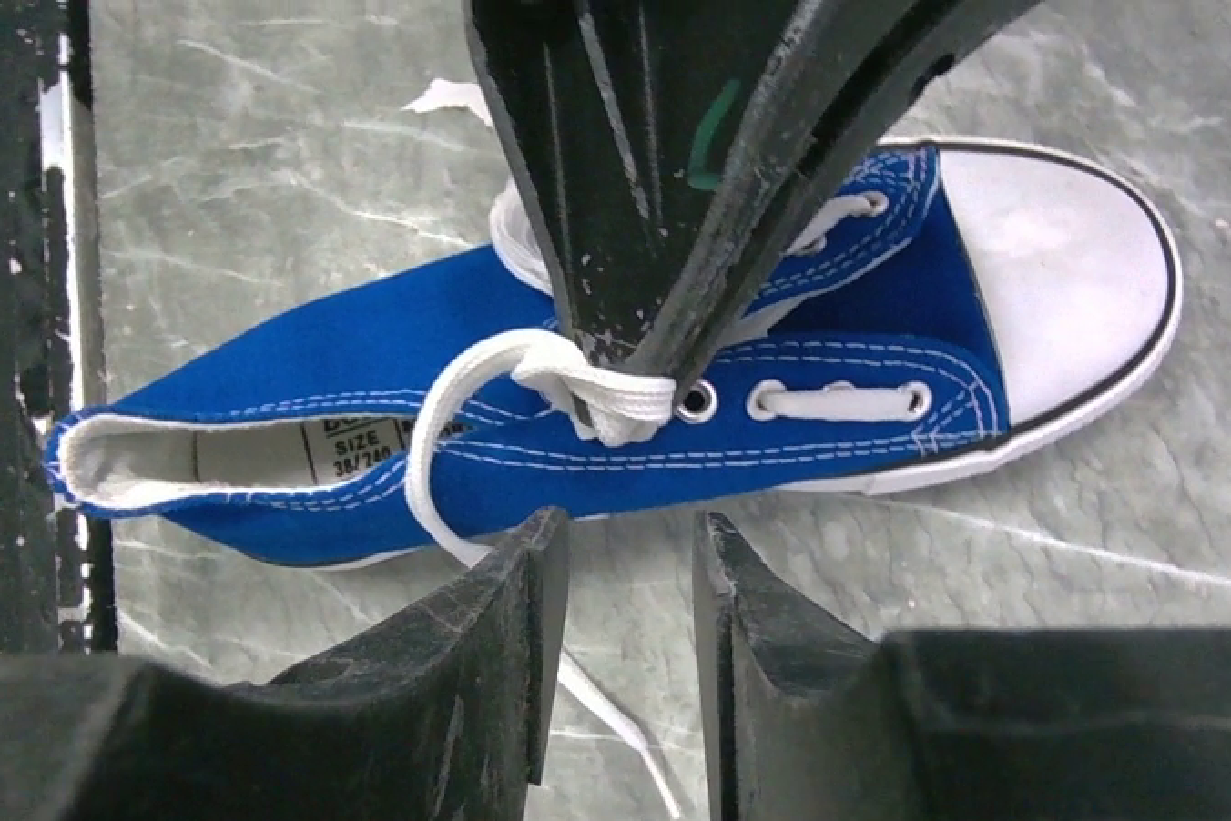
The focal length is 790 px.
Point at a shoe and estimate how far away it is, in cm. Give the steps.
Pixel: (292, 364)
Opposite edges: (46, 446), (1177, 257)
Apparent size = sqrt((1177 - 46)**2 + (446 - 257)**2) = 1147 px
True size ~ 24.5 cm
Distance from the camera = focal length * true size / apparent size = 790 * 24.5 / 1147 = 16.9 cm
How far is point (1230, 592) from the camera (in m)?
0.204
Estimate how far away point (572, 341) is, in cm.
15.0
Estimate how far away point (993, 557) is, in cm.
21.0
